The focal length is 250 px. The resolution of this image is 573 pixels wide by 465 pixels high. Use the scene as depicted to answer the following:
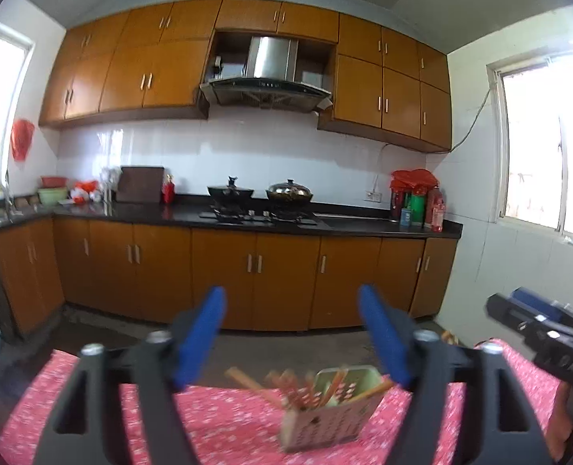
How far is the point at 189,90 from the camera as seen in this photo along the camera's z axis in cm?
130.0

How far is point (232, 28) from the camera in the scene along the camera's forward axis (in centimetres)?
123.4

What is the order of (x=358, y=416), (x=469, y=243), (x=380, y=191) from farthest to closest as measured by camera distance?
(x=380, y=191) → (x=469, y=243) → (x=358, y=416)

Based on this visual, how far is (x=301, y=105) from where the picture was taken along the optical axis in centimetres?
161.5

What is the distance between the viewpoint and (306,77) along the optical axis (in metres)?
1.721

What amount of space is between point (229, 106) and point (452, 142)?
1865mm

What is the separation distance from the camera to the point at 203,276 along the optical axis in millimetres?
1362

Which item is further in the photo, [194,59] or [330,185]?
[330,185]

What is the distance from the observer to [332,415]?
24.3 centimetres

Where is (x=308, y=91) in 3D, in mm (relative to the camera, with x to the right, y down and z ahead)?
(135, -877, 1348)

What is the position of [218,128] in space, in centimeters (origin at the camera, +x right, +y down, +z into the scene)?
(-52.3, -79.6, 172.1)

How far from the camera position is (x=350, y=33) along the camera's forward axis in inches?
52.68

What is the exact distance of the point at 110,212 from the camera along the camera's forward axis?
4.218ft

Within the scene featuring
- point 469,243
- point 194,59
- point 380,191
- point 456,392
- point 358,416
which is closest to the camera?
point 358,416

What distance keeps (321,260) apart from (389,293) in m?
0.592

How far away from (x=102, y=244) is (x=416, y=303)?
223.5 cm

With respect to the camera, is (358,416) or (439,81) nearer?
(358,416)

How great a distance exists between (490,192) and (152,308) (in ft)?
7.935

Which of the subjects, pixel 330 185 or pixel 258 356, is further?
pixel 330 185

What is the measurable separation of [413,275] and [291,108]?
1.531m

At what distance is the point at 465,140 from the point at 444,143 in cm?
19.6

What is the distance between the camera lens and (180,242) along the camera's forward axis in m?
1.301

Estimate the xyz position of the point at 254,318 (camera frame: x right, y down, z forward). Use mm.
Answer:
(-203, 543, 1478)
